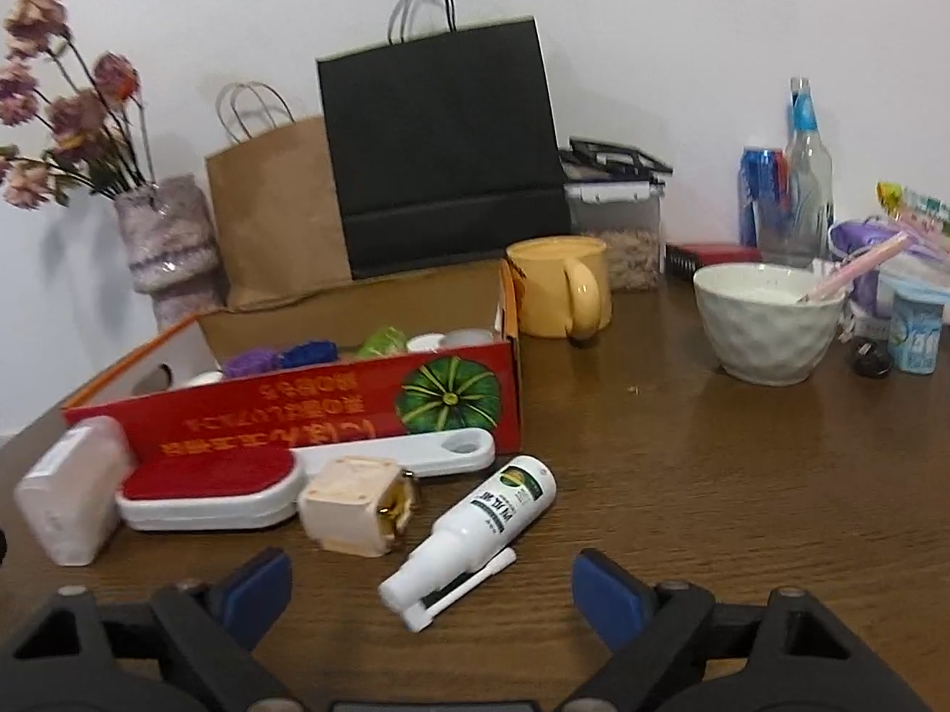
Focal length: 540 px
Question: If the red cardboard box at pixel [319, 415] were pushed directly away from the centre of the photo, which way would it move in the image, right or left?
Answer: left

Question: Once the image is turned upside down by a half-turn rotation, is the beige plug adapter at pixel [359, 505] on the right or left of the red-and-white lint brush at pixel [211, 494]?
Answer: left

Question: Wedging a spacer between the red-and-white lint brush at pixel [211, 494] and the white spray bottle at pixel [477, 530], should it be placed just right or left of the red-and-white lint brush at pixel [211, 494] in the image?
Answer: right

